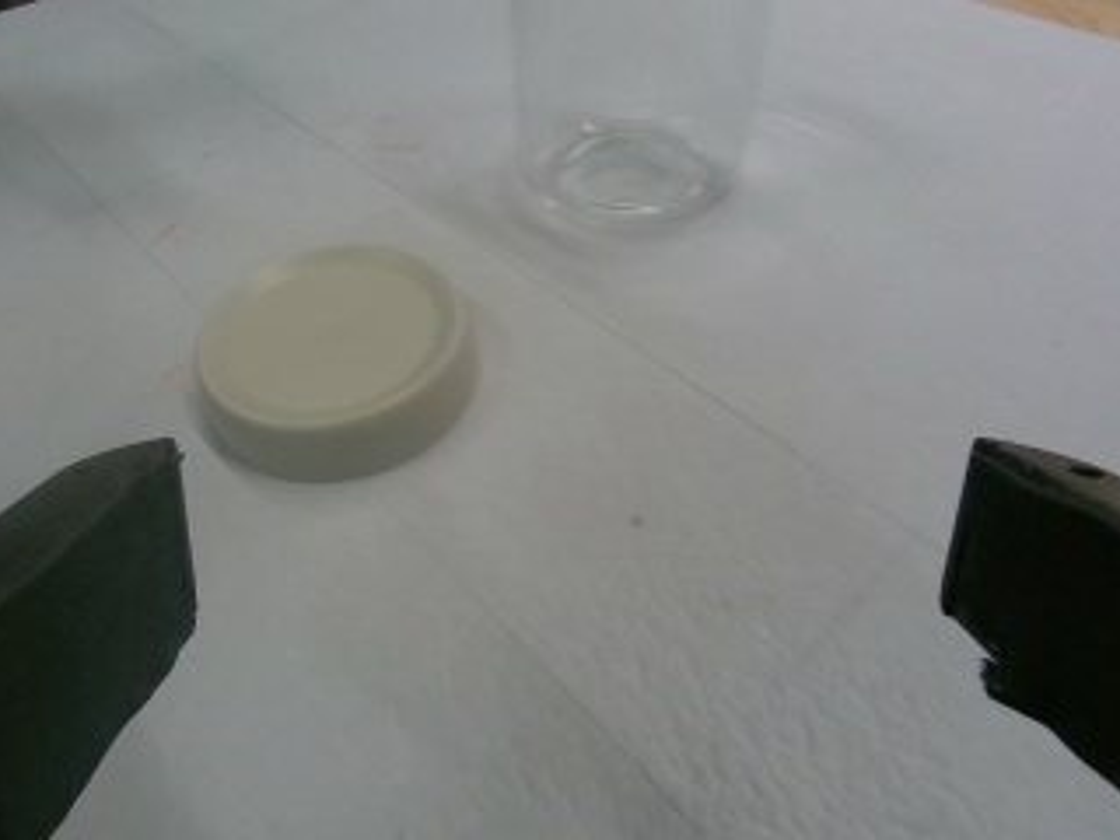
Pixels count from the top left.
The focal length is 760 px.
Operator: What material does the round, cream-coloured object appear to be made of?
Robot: It appears to be made of plastic.
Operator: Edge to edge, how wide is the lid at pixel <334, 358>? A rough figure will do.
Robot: Something like 79 mm.
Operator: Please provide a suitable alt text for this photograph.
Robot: A round, cream-coloured lid and a clear container rest on a white surface between two dark gripper fingers.
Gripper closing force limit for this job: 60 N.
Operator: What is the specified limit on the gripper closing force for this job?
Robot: 60 N
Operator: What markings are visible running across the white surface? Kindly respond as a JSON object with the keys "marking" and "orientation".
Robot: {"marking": "thin, faint lines", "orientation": "diagonal"}
